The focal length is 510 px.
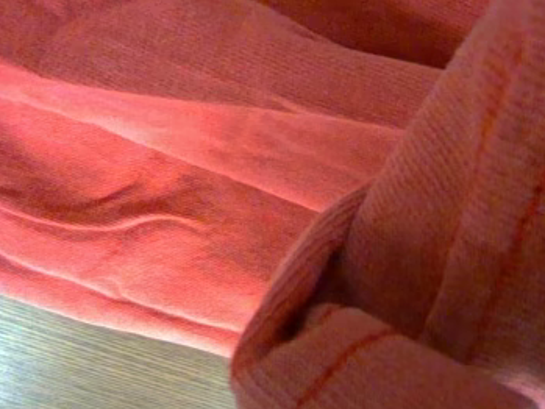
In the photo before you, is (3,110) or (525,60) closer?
(525,60)

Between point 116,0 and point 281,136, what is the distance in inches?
1.82

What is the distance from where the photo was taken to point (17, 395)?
0.22 meters

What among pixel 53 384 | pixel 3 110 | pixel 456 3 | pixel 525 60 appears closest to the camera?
pixel 525 60

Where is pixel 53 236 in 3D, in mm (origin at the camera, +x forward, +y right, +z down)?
(152, -63, 9)

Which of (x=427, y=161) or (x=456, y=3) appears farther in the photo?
(x=456, y=3)

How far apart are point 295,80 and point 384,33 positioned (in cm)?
2.3

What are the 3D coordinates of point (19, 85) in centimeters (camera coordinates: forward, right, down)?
(12.7, -6.0, -2.8)

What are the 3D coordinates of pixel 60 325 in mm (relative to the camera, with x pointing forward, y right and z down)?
(194, -78, 45)

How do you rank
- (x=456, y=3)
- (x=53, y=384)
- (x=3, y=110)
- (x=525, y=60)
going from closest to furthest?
1. (x=525, y=60)
2. (x=456, y=3)
3. (x=3, y=110)
4. (x=53, y=384)

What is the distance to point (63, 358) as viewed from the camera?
203mm

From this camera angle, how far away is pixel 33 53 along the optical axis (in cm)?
12.1

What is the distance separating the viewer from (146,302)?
158mm

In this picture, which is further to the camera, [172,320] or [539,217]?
[172,320]

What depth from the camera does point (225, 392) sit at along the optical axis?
199 millimetres

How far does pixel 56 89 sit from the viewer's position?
0.12 m

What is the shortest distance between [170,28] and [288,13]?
1.04 inches

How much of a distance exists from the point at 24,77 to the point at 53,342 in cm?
11.4

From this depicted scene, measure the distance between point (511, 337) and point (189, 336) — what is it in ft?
0.38

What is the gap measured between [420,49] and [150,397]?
168 mm

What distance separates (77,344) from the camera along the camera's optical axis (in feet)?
0.65

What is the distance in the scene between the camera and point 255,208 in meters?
0.14

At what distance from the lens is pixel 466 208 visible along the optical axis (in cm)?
7.0
